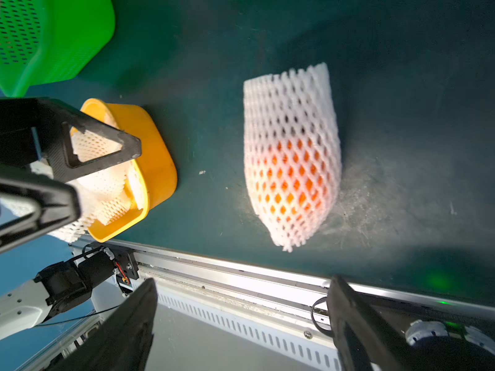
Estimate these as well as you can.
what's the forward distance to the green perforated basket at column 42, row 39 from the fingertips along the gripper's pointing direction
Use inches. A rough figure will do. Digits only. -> 8
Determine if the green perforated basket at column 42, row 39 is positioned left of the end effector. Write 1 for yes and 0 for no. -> 1
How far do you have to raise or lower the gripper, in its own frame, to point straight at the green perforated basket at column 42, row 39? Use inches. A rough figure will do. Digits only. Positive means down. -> -4
